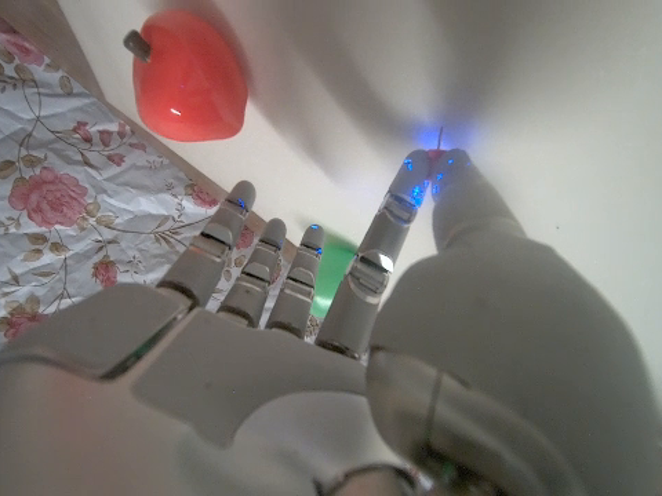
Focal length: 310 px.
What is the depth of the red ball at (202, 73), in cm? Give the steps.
Actual size ≈ 5.3 cm
Edges: (134, 87), (241, 66)
Size in pixels = √((241 - 134)² + (87 - 66)²) = 109 px
Distance = focal length · actual size / size in pixels = 310 · 5.3 / 109 = 15.1 cm
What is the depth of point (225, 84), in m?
0.156
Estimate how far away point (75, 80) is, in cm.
43.9
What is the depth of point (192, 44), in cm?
14.2
